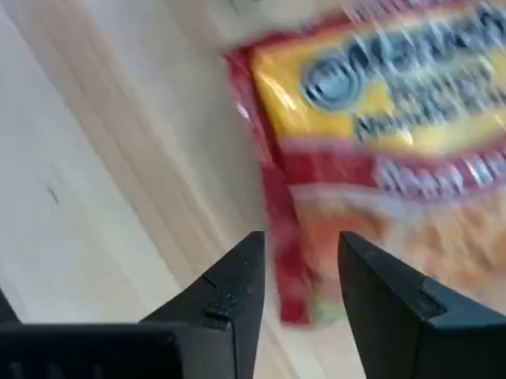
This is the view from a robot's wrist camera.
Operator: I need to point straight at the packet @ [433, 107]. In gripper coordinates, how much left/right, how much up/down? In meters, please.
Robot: It's 0.045 m right and 0.039 m up in the gripper's frame.
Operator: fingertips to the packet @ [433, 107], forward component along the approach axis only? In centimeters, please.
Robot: 3.3 cm ahead.
